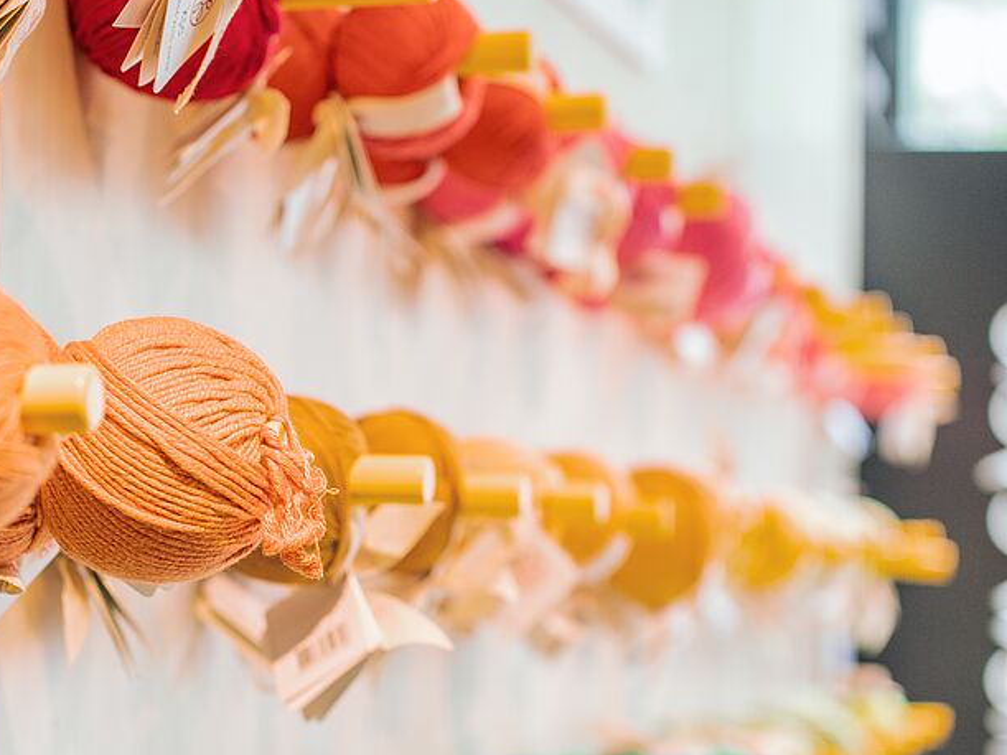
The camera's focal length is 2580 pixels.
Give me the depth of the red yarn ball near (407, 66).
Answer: 1.19 m
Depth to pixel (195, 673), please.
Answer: 1.25 m
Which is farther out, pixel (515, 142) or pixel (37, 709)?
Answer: pixel (515, 142)
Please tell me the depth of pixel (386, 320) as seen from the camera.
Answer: 1.45 m
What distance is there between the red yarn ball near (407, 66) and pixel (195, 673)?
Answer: 0.31 m
